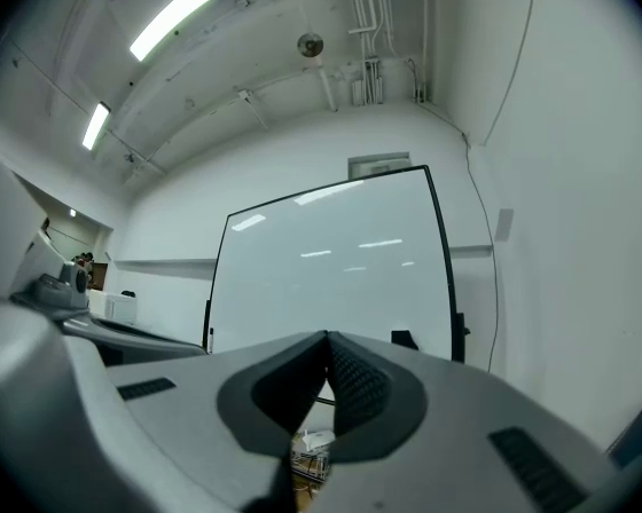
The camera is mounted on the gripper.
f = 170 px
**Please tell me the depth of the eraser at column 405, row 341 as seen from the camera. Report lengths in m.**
0.46

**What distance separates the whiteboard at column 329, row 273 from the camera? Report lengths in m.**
0.65

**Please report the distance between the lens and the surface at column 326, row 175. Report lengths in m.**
1.19

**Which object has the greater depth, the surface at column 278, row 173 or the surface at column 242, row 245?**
surface at column 278, row 173

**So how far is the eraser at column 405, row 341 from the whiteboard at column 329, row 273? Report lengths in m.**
0.35

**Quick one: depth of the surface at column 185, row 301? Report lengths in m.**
1.40

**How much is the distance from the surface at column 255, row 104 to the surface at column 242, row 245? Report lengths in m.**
1.68

